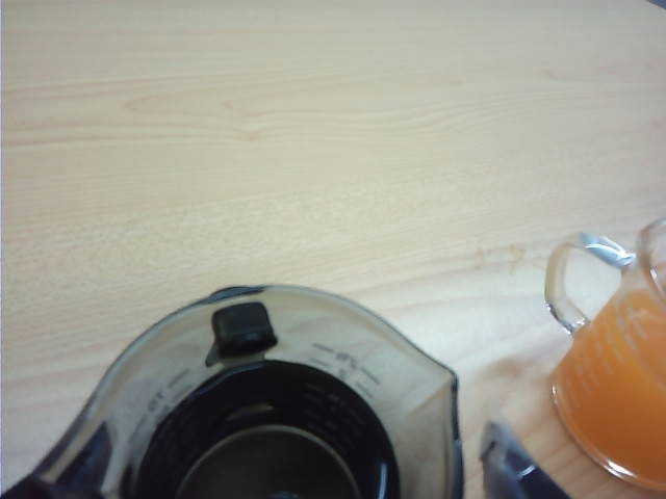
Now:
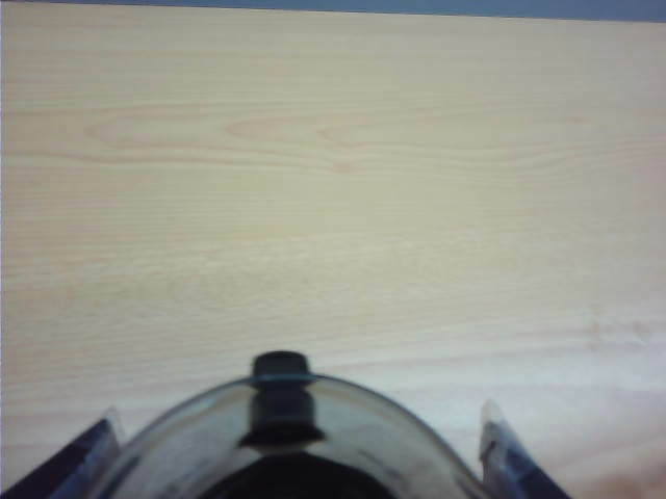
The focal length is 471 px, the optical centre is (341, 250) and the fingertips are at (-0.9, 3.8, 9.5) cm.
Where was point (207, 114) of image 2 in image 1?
[109, 92]
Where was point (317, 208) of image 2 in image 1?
[230, 174]
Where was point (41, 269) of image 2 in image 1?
out of view
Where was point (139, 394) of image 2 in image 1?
[77, 356]
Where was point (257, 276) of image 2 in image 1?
[178, 240]
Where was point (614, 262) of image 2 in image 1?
[492, 199]
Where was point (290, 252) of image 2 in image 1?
[208, 215]
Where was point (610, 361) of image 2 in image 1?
[492, 276]
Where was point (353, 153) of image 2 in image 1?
[258, 122]
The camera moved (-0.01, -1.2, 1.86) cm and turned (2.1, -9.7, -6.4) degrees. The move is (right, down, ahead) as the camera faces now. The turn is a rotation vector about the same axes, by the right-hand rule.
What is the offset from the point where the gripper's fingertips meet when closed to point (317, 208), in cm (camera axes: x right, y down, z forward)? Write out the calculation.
Same point in image 1: (230, 174)
Lens distortion: small
Without the rotation = (230, 174) rotated by (-2.1, 9.7, 6.4) degrees = (320, 186)
Disparity in y = 186 - 208 = -22 px
Pixels from centre = 186 - 250 = -64 px
Depth = (focal length * move down - pixels from centre * move ahead) / disparity = (471 * (-1.2) - (-64) * 1.86) / (-22) = (-565.2 - (-119.04)) / (-22) = -446.16 / (-22) = 20.3 cm
Right of the camera = (x - centre x) * depth / focal length = (317 - 341) * 20.3 / 471 = -1.0 cm
Down from the camera = (y - centre y) * depth / focal length = (208 - 250) * 20.3 / 471 = -1.8 cm
From the fingertips = (right, down, depth) - fingertips = (-1.0, -1.8, 20.3) - (-0.9, 3.8, 9.5) = (-0.1, -5.6, 10.8) cm
Is that point where the fingertips would close? no
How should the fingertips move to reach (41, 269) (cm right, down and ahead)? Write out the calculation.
Same point in image 1: out of view, so can't triangulate
Estimated depth ~ 16.8 cm
Right of the camera = (x - centre x) * depth / focal length = (41 - 341) * 16.8 / 471 = -10.7 cm
Down from the camera = (y - centre y) * depth / focal length = (269 - 250) * 16.8 / 471 = 0.7 cm
From the fingertips = (right, down, depth) - fingertips = (-10.7, 0.7, 16.8) - (-0.9, 3.8, 9.5) = (-9.8, -3.1, 7.3) cm
Is that point where the fingertips would close? no
